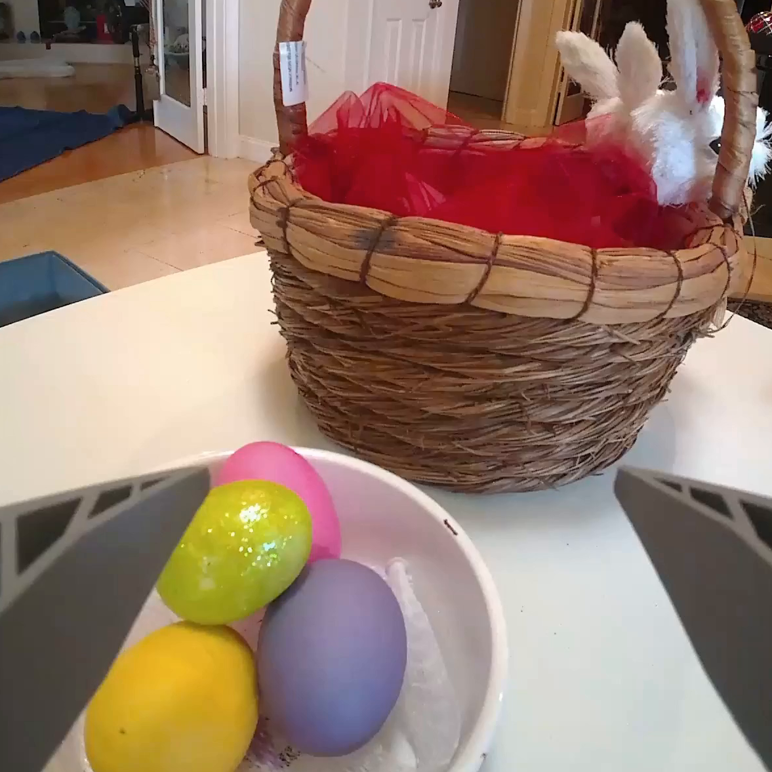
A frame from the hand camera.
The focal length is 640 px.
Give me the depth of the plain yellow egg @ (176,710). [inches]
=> 5.4 in.
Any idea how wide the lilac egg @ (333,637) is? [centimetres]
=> 3.9 cm.
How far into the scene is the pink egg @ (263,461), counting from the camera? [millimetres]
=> 204 mm.
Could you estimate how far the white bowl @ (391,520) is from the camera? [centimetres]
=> 21.9 cm.
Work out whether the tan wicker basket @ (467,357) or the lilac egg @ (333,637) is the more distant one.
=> The tan wicker basket.
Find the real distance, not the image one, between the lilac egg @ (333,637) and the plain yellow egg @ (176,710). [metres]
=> 0.042 m.
